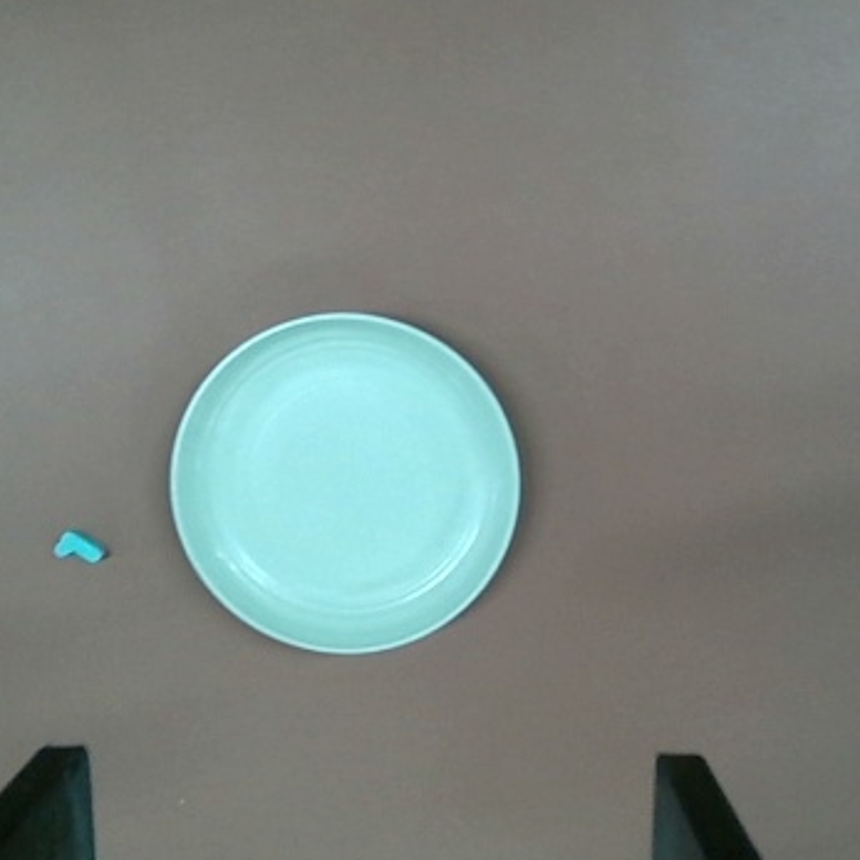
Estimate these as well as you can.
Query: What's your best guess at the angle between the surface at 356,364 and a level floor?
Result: ~8 degrees.
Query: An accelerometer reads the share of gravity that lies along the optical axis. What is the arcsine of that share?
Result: ~82 degrees.
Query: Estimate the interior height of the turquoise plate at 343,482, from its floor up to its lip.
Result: ~19 millimeters.
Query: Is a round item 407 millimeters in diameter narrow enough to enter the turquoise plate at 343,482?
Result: No.
